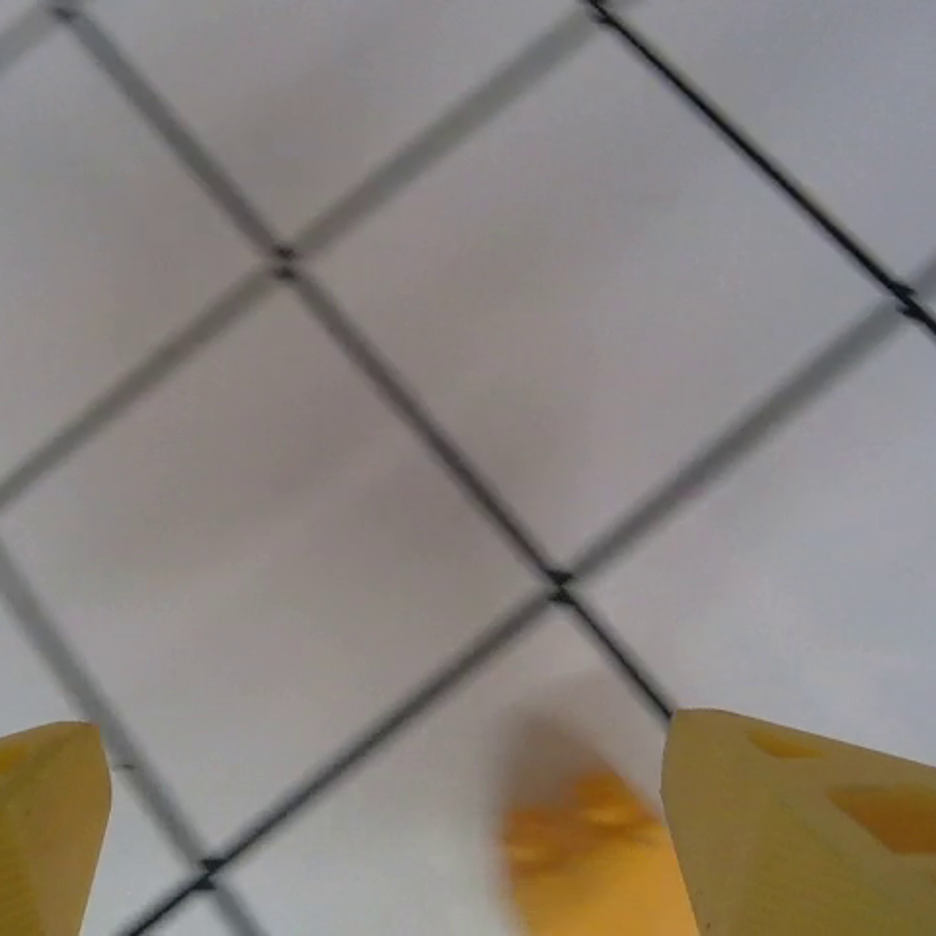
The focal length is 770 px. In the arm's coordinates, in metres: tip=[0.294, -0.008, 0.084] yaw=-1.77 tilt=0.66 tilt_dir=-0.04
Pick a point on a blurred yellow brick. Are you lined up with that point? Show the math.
Blurred yellow brick: pixel (580, 849)
Going straight down, the gripper lands at: (424, 699)
Offset right in the image ≈ 0.028 m
Offset up in the image ≈ -0.024 m
Image right, in the arm's axes = (cos(yaw), sin(yaw)) = (cos(-1.77), sin(-1.77)) = (-0.198, -0.980)
Image up, in the arm's axes = (-sin(yaw), cos(yaw)) = (0.980, -0.198)
Move = offset right · image right + offset up · image up = 0.028 · (-0.198, -0.980) + (-0.024) · (0.980, -0.198) = (-0.029, -0.023) m
Goal = tip + move = (0.294, -0.008) + (-0.029, -0.023) = (0.265, -0.031) m
Length of the move = √((-0.029)² + (-0.023)²) = 0.037 m
Lined up (within 0.02 m)? 0.037 ≥ 0.02, so no
